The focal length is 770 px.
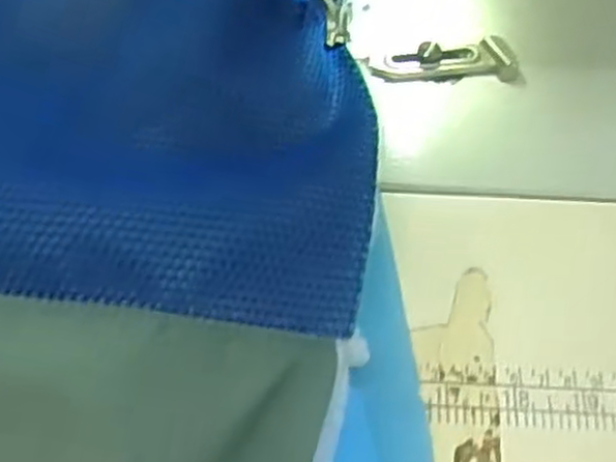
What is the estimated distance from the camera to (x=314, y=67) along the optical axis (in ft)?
1.102

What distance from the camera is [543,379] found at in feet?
0.969

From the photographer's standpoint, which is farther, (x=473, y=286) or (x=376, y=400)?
(x=473, y=286)

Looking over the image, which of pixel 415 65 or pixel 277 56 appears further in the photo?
pixel 415 65

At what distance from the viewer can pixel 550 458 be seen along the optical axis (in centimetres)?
28.2

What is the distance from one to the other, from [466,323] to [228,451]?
0.358 ft

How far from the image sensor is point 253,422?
262 mm

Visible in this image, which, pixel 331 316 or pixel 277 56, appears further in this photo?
pixel 277 56

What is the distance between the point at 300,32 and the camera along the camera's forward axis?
350 mm

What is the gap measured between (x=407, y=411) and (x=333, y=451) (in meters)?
0.035

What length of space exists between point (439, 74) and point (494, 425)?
0.167 m

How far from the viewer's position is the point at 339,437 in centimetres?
26.5

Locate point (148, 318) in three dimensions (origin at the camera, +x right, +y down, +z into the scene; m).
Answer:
(-0.054, 0.030, 0.263)

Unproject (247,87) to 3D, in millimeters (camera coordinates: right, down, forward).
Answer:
(-25, -59, 316)

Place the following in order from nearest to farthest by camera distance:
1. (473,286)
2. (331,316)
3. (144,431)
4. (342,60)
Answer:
1. (144,431)
2. (331,316)
3. (473,286)
4. (342,60)

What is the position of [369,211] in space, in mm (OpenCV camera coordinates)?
(24, -7, 298)

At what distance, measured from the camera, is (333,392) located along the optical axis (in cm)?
26.9

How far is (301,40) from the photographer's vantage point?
1.136ft

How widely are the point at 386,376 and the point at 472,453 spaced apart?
4.2 centimetres

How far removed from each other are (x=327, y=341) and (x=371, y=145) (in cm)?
8.6

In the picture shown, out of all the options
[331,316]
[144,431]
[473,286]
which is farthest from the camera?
[473,286]

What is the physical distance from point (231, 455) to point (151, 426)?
0.028 meters

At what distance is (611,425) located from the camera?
0.286 metres
